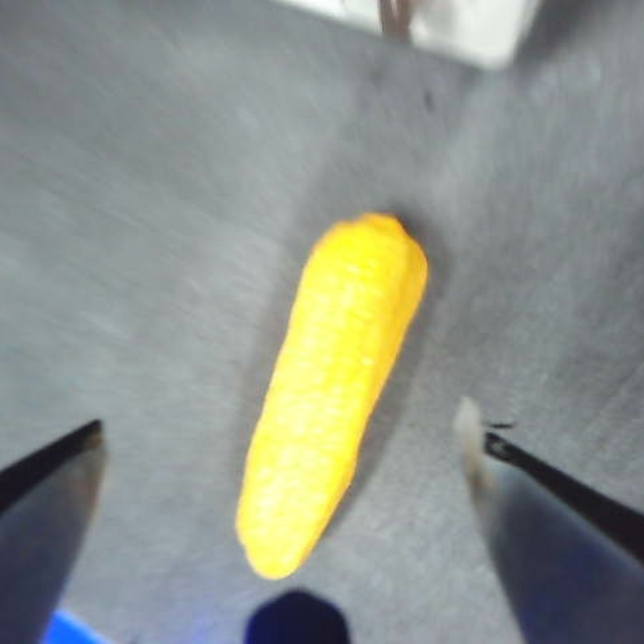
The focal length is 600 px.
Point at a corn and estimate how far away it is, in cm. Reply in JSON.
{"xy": [360, 294], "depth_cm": 20.2}
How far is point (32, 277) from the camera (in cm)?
26.7
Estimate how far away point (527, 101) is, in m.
0.237
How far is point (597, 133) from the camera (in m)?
0.231
